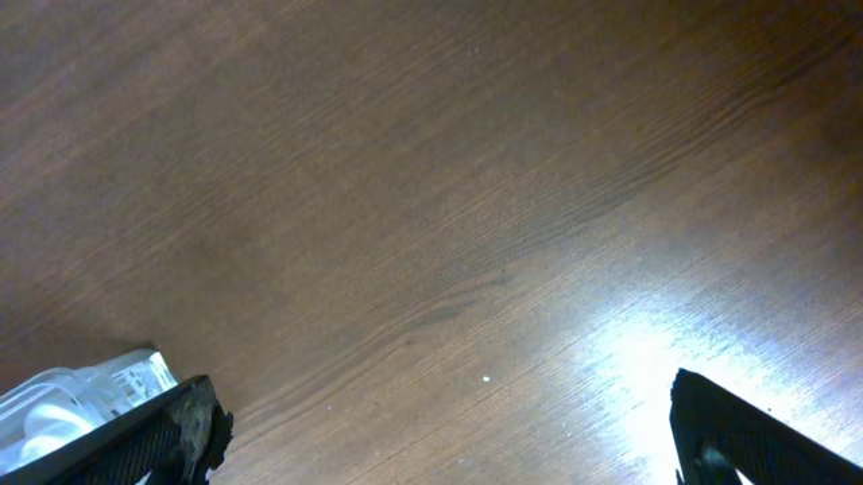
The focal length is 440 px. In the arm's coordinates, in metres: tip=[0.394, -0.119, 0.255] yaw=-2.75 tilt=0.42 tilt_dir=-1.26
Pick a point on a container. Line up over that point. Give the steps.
Container: pixel (81, 391)
Where the gripper would land: (416, 279)
Gap right in the image ~ -0.198 m
Gap up in the image ~ -0.058 m
Image right, in the arm's axes = (cos(yaw), sin(yaw)) = (cos(-2.75), sin(-2.75)) = (-0.924, -0.382)
Image up, in the arm's axes = (-sin(yaw), cos(yaw)) = (0.382, -0.924)
Move = gap right * image right + gap up * image up = -0.198 * (-0.924, -0.382) + (-0.058) * (0.382, -0.924) = (0.161, 0.129) m
Goal = tip + move = (0.394, -0.119) + (0.161, 0.129) = (0.555, 0.010) m
Distance to move = sqrt(0.161**2 + 0.129**2) = 0.206 m
Lined up already (within 0.02 m)? 0.206 >= 0.02, so no
